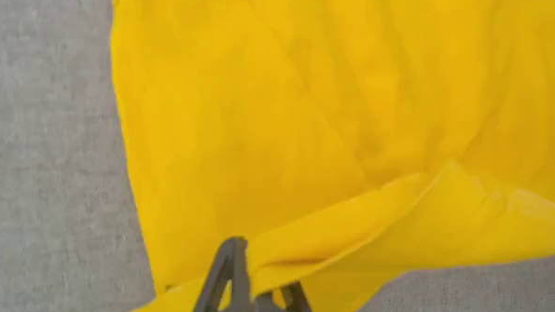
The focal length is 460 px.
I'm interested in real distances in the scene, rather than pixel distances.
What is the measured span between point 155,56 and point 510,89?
0.162 meters

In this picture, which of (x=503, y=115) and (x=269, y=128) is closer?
(x=269, y=128)

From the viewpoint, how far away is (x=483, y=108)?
0.211m

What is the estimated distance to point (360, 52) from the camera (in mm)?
190

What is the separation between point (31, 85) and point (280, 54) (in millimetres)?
86

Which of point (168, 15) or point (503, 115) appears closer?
point (168, 15)

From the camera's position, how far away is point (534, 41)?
0.231 m

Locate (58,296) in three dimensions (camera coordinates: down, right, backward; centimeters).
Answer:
(4.5, -7.0, -14.3)

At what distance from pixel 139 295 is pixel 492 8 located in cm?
20.0

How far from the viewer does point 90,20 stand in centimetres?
16.0

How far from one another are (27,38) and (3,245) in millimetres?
68

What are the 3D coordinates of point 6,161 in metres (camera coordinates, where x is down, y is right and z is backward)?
(0.002, -0.086, -0.144)

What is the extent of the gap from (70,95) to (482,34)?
17.9 cm

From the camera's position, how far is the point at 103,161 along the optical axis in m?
0.154

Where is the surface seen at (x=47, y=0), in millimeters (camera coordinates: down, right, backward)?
(-53, -78, -157)

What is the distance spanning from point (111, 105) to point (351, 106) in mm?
90

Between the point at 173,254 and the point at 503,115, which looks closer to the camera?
the point at 173,254

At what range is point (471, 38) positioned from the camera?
21.4 centimetres

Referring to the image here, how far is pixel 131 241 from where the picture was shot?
0.501ft

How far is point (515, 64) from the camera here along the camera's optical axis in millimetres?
224

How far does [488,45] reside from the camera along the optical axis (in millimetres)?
217
